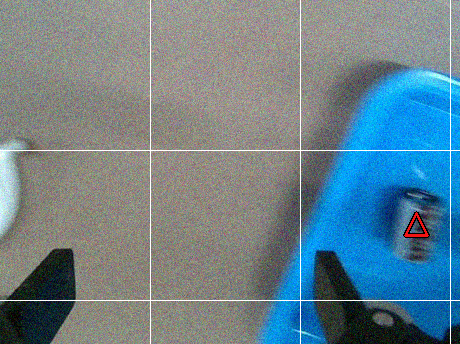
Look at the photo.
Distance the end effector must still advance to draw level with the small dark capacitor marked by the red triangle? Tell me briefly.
0.12 m in the pointing direction.

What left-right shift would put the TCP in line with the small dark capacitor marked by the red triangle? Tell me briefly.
About 0.15 m to the right.

